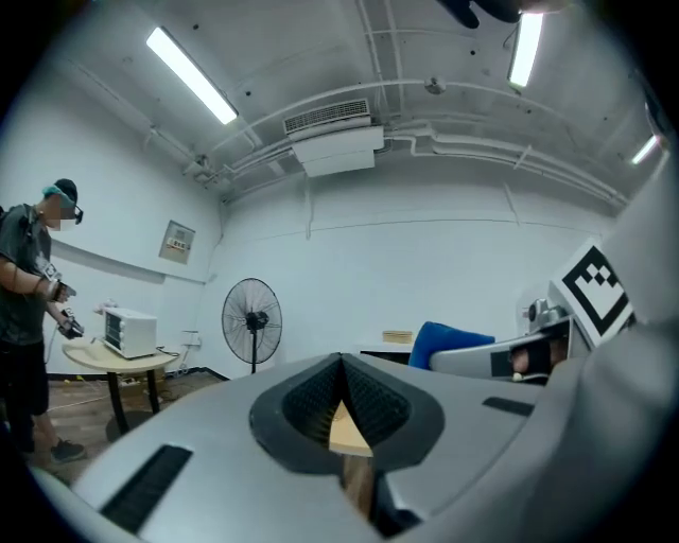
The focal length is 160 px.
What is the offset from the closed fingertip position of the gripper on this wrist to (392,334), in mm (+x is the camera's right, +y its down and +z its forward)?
(292, 301, 763)

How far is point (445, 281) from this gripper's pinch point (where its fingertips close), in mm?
1767

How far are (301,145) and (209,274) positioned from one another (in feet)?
8.299

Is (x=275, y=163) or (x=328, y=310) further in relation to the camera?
(x=275, y=163)

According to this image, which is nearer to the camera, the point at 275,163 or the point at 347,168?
the point at 347,168

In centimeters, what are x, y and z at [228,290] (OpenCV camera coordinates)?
(-170.6, 25.3, 216.8)

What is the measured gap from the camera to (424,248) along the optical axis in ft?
5.427

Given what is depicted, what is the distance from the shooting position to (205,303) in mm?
2226

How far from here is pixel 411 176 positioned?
1.942 metres

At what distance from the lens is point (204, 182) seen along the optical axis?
211.2 centimetres

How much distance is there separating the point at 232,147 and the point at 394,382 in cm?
303.9

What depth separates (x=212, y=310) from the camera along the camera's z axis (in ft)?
7.041

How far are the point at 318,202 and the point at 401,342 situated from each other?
2.072m

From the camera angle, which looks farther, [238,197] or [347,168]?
[238,197]

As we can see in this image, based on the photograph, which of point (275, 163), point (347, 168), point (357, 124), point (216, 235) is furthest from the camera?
point (216, 235)

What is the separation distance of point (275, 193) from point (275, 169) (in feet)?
1.352

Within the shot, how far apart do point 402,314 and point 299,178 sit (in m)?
2.544

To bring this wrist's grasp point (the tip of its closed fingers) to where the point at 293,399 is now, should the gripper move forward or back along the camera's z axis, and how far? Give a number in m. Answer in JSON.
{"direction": "back", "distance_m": 0.049}

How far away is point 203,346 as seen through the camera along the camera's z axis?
2.013m

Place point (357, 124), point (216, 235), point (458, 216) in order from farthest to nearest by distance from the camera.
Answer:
1. point (216, 235)
2. point (458, 216)
3. point (357, 124)

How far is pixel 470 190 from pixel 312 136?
7.006 ft

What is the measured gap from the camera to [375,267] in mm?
1734

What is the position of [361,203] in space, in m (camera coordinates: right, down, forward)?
(0.280, -0.937, 2.017)

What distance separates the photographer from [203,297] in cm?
227.8

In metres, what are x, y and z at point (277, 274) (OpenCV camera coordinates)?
(-0.824, 0.008, 2.030)

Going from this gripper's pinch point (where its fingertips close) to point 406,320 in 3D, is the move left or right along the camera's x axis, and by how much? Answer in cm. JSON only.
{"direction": "right", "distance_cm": 65.9}

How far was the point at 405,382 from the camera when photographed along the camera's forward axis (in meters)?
0.065
